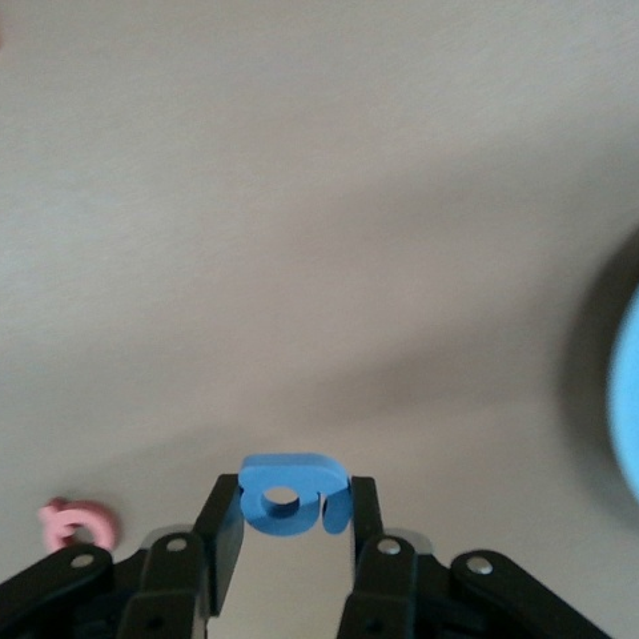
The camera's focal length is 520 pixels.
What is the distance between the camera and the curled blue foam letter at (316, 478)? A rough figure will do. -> It's 15 centimetres away.
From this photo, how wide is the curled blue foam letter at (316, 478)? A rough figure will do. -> Maybe 3 centimetres.
